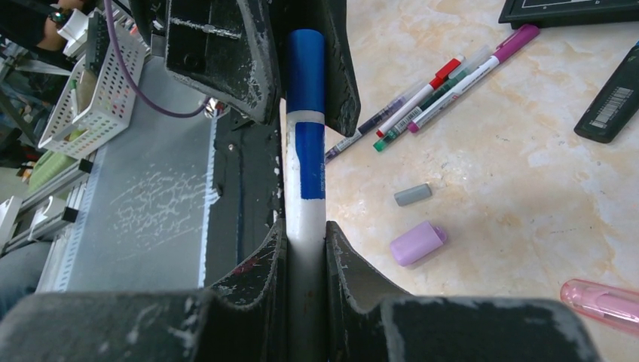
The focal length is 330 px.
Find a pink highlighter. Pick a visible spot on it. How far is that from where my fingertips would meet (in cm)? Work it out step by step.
Where the fingertips would meet: at (311, 228), depth ≈ 14.9 cm
Pink highlighter: at (606, 303), depth ≈ 19.2 cm
Ahead = object depth - fingertip depth = 19.2 - 14.9 = 4.3 cm
Right of the fingertips ≈ 17.5 cm
Down from the fingertips ≈ 5.1 cm
Straight-line distance = √(ahead² + right² + down²) = √(4.3² + 17.5² + 5.1²) = 18.7 cm
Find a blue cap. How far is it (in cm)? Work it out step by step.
Pixel: (304, 90)
Edges: (305, 29), (305, 109)
Apparent span = 109 - 29 = 80 px
Real span ≈ 3.0 cm
Distance from the camera = focal length × real span / apparent span = 330 × 3.0 / 80 = 12.4 cm
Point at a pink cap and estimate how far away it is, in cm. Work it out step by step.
Pixel: (411, 246)
Edges: (410, 230), (425, 254)
Apparent span = √((425 - 410)² + (254 - 230)²) = 28 px
Real span ≈ 2.2 cm
Distance from the camera = focal length × real span / apparent span = 330 × 2.2 / 28 = 25.9 cm
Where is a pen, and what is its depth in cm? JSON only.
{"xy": [527, 33], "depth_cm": 29.0}
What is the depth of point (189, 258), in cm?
42.3
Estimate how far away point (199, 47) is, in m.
0.147
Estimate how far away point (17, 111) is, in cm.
294.3
